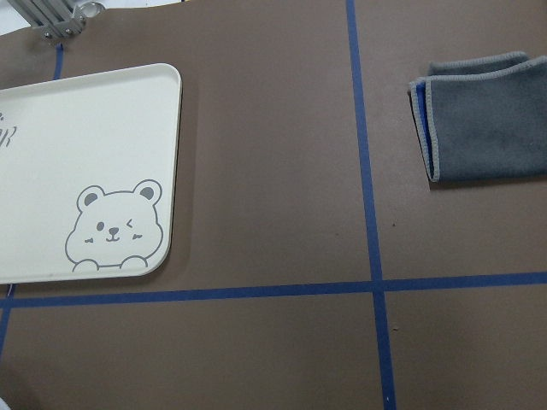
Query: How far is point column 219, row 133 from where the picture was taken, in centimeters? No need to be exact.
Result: About 45 cm.
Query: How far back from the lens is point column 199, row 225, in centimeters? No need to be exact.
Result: About 42 cm.
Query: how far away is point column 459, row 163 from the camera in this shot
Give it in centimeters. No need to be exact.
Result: About 37 cm.
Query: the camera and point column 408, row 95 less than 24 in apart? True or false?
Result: True.
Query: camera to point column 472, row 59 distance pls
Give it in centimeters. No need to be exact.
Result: About 42 cm.
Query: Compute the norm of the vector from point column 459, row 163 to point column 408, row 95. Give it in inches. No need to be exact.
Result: About 4 in.
